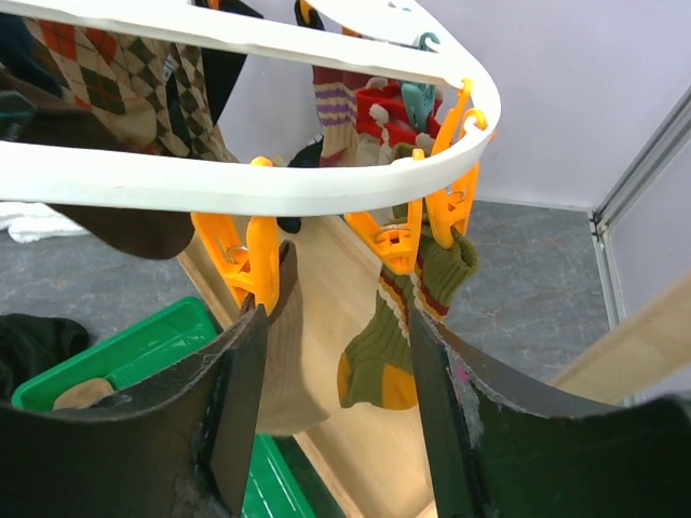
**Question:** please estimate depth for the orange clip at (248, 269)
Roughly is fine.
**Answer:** approx. 0.16 m

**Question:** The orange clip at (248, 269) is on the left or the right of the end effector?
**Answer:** left

